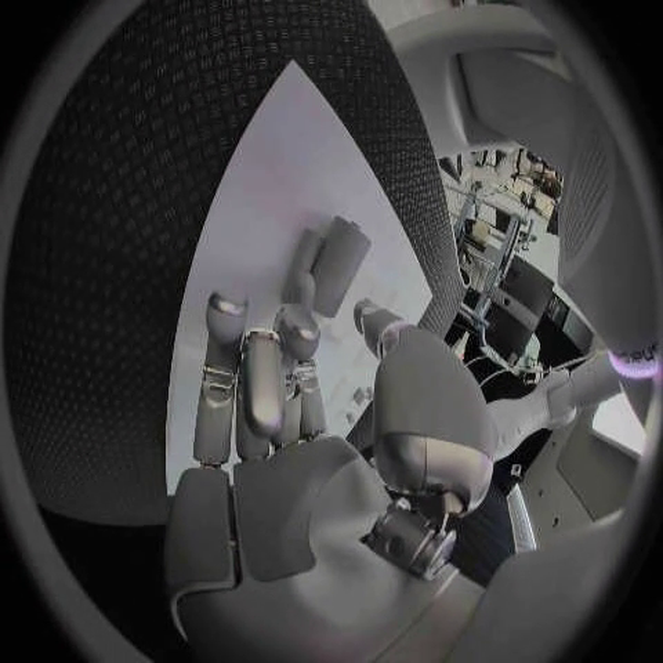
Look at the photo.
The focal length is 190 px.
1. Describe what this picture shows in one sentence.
A fisheye view shows a grey robotic hand reaching over a pale, smooth surface with a grey object on it, beside dark patterned material and a cluttered background of equipment.
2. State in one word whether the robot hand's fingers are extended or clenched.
Extended
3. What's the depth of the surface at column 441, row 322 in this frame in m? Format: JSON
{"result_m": 0.489}
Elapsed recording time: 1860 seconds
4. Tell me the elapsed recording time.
The elapsed recording time is 1860 seconds.
